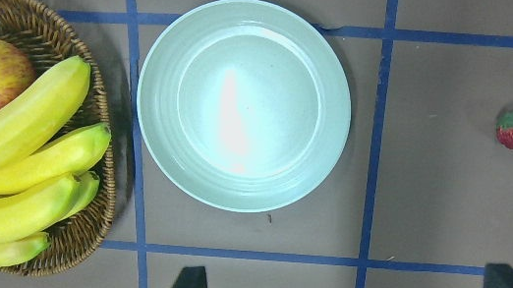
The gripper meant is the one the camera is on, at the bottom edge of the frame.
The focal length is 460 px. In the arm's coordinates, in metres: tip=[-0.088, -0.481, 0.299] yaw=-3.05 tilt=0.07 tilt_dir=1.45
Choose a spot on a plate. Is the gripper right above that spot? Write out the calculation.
Plate: pixel (244, 105)
Spot straight below the gripper: (334, 123)
Error right in the image ~ -0.086 m
Error up in the image ~ 0.015 m
Image right, in the arm's axes = (cos(yaw), sin(yaw)) = (cos(-3.05), sin(-3.05)) = (-0.996, -0.091)
Image up, in the arm's axes = (-sin(yaw), cos(yaw)) = (0.091, -0.996)
Move = error right * image right + error up * image up = -0.086 * (-0.996, -0.091) + 0.015 * (0.091, -0.996) = (0.087, -0.007) m
Goal = tip + move = (-0.088, -0.481) + (0.087, -0.007) = (-0.001, -0.488) m
Distance to move = sqrt(0.087**2 + (-0.007)**2) = 0.087 m
Lined up (within 0.02 m)? 0.087 >= 0.02, so no
